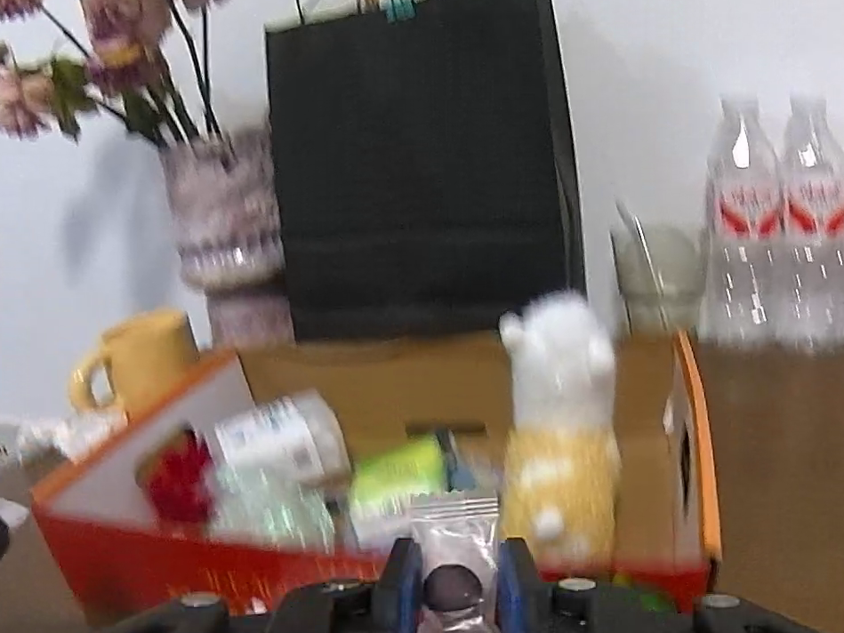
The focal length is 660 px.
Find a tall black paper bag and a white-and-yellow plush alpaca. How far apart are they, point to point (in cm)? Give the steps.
Tall black paper bag: at (424, 156), depth ≈ 51.3 cm
White-and-yellow plush alpaca: at (563, 457), depth ≈ 31.1 cm
Gap across the image ≈ 23.7 cm
Depth gap = 51.3 − 31.1 = 20.2 cm
Straight-line distance = √(gap across the image² + depth gap²) = √(23.7² + 20.2²) = 31.1 cm
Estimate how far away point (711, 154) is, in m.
0.53
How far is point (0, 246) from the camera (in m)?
0.89
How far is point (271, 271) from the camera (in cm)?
61.9
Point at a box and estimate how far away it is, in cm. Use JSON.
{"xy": [124, 562], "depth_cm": 28.8}
